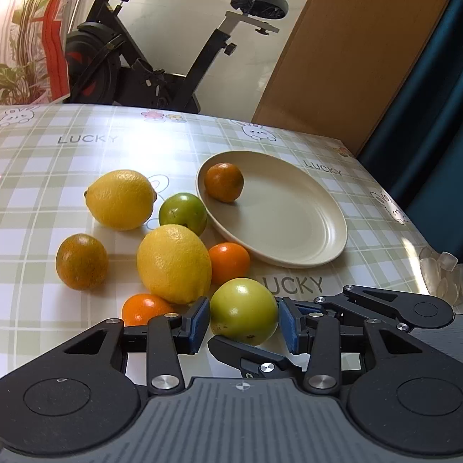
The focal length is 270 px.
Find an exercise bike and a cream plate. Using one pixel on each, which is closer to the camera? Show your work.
Exercise bike: at (149, 71), depth ≈ 70.4 cm
Cream plate: at (284, 221), depth ≈ 31.7 cm
Compare the depths: 31.7 < 70.4
Closer: cream plate
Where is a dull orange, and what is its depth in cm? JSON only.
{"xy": [82, 260], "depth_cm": 16.1}
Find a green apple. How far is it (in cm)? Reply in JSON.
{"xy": [244, 312], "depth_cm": 14.1}
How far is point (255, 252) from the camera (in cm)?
23.9
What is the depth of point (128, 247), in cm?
22.4
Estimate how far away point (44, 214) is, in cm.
20.8
